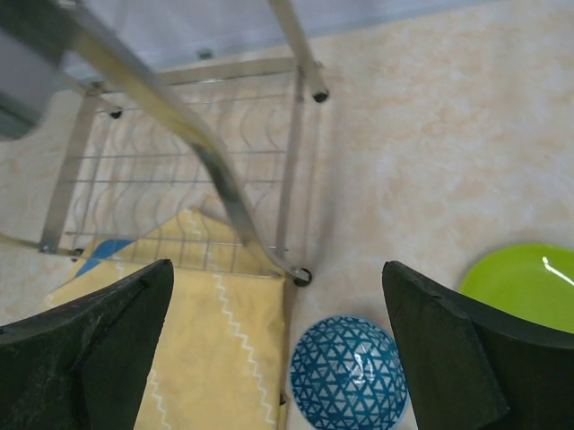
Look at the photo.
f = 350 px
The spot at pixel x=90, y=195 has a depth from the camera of 595 millimetres.
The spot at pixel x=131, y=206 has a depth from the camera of 560 millimetres.
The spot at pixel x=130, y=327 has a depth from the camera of 107 millimetres.
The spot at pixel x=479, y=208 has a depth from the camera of 396 millimetres.
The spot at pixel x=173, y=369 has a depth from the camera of 444 millimetres.
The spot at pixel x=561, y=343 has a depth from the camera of 63 millimetres.
